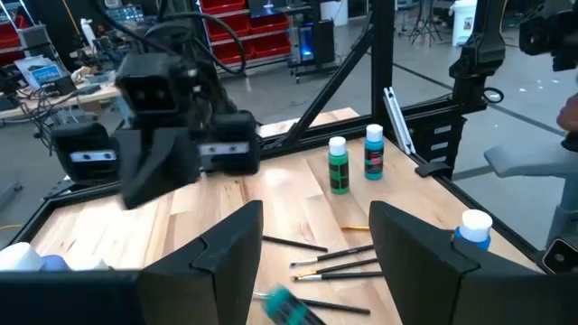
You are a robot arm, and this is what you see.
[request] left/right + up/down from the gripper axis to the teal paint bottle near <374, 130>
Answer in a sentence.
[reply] Move the gripper 12.9 cm to the right and 5.8 cm down.
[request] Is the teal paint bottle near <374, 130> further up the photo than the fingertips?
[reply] Yes.
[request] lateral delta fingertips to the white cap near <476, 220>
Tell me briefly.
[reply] Just about 17.6 cm to the right.
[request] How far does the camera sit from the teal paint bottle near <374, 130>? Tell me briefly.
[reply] Somewhere near 49.5 cm.
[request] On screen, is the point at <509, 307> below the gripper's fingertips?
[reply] Yes.
